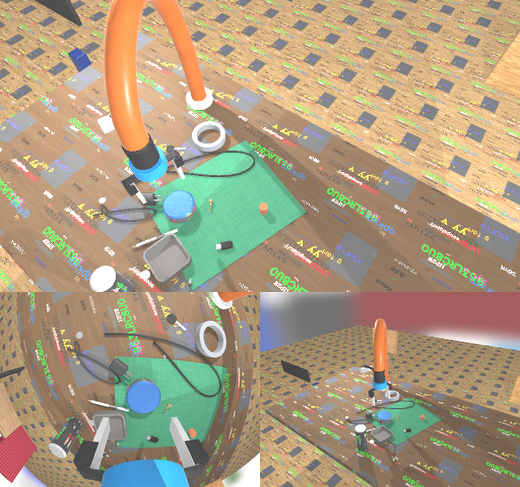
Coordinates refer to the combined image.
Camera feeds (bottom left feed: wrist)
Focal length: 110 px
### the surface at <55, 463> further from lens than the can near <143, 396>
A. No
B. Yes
B

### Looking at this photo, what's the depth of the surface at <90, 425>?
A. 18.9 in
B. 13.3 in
B

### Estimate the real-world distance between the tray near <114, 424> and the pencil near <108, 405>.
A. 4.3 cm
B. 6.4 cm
B

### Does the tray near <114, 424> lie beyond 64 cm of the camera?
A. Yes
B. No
B

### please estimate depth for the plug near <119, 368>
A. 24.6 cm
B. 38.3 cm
A

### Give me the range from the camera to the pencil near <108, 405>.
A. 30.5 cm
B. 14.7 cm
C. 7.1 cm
A

